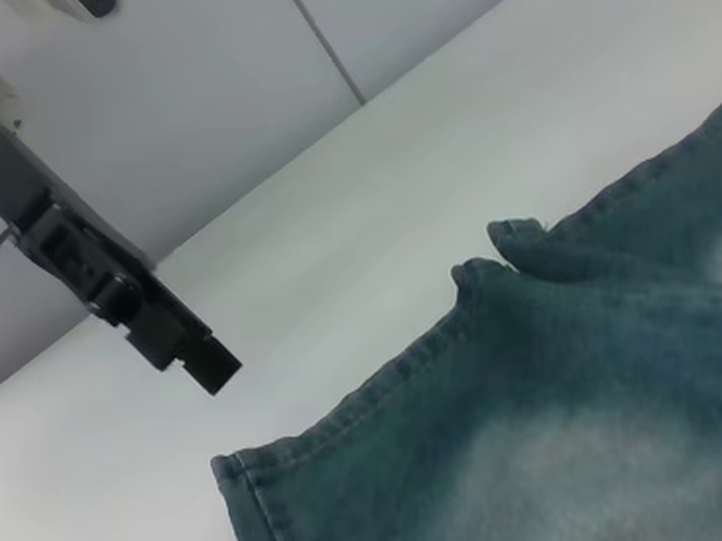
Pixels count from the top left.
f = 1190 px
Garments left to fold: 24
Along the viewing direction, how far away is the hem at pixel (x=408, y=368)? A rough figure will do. 541 mm
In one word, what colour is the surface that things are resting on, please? White
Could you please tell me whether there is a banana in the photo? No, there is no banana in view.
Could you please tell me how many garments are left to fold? 24 garments
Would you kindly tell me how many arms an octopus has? An octopus has eight arms.
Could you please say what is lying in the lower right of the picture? Faded blue denim fabric
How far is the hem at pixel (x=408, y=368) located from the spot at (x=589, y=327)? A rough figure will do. 94 mm
